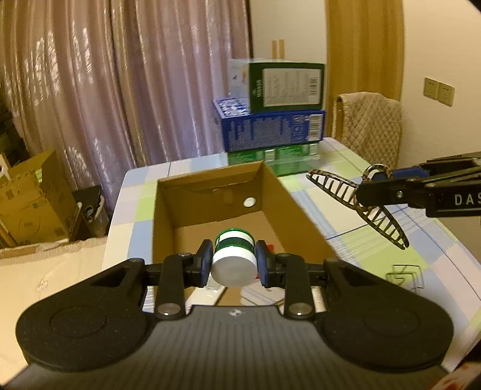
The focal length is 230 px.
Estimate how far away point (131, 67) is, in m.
1.128
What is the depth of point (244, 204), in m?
0.493
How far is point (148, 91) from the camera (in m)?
1.269
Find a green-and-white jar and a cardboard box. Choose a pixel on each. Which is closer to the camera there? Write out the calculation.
Green-and-white jar: pixel (234, 263), depth ≈ 12.8 cm
Cardboard box: pixel (197, 205), depth ≈ 45.9 cm
Comparison: 12.8 < 45.9
Closer: green-and-white jar
